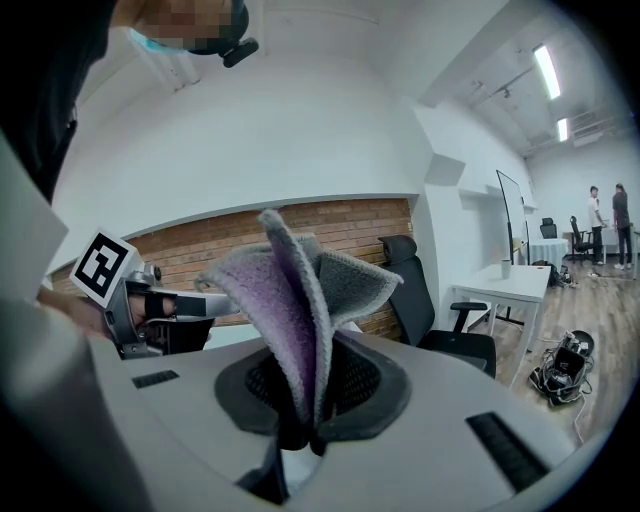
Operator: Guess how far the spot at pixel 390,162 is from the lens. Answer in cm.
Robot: roughly 87.7 cm
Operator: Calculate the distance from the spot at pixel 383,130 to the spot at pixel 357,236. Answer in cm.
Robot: roughly 82.5 cm
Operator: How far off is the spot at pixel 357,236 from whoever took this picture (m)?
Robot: roughly 0.978 m
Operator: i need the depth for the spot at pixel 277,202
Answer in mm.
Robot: roughly 796 mm
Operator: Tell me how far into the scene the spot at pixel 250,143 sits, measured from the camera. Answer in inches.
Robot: roughly 29.2 in
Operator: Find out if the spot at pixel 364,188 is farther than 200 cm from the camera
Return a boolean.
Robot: false
